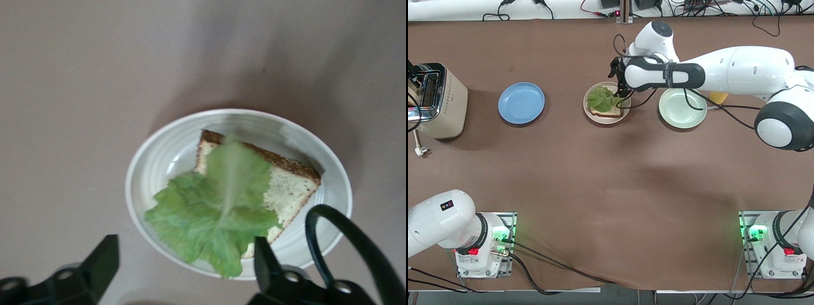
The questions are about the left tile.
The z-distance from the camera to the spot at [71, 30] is 18.8 cm.
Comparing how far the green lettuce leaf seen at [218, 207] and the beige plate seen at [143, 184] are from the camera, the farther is the beige plate.
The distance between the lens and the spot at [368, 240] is 9.8 cm.
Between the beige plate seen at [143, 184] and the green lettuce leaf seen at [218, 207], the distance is 8.2 cm.
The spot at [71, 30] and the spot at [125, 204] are 17.6 cm apart.
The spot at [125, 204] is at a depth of 27.6 cm.
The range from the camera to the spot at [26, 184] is 28.5 cm.
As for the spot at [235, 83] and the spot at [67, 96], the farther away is the spot at [67, 96].
